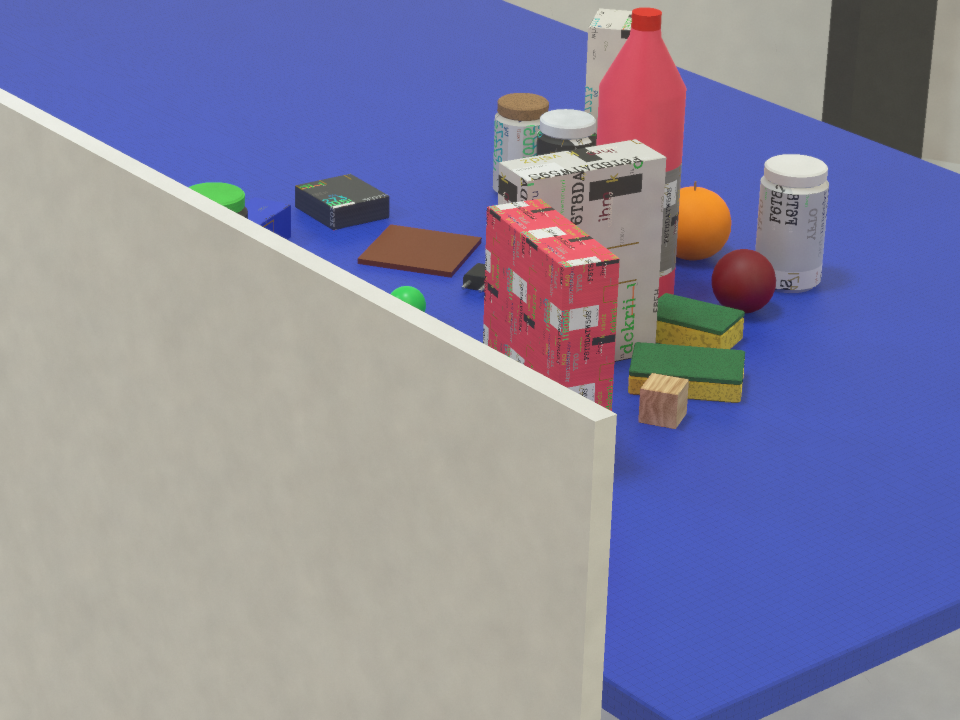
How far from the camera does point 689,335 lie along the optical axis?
2.601 meters

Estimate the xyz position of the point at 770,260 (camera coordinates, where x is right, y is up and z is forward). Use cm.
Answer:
(30.5, 10.5, 274.0)

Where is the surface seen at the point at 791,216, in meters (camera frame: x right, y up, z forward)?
(0.324, 0.149, 2.711)

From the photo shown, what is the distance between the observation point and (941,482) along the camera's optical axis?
7.750 feet

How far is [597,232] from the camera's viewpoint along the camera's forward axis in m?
2.510

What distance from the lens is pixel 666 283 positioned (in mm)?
2691

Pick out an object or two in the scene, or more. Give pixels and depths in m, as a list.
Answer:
- box [551, 297]: 2.304 m

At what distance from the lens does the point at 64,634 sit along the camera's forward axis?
2523 mm

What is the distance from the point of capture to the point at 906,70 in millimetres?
5270

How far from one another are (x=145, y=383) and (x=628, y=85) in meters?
0.620

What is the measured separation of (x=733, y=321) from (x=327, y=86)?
907mm

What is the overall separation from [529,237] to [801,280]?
1.657 ft

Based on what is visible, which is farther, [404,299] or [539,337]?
[404,299]

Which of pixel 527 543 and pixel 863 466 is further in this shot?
pixel 863 466

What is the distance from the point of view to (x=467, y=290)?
273.7 cm

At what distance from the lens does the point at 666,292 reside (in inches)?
106.16

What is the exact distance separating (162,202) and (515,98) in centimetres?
86.2

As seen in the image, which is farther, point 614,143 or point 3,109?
point 614,143
